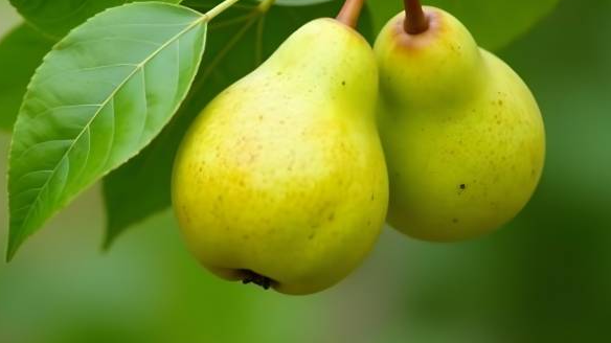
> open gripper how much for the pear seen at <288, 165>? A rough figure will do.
6 cm
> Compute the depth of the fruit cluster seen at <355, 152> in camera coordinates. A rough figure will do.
56 cm
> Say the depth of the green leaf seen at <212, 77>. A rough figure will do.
65 cm
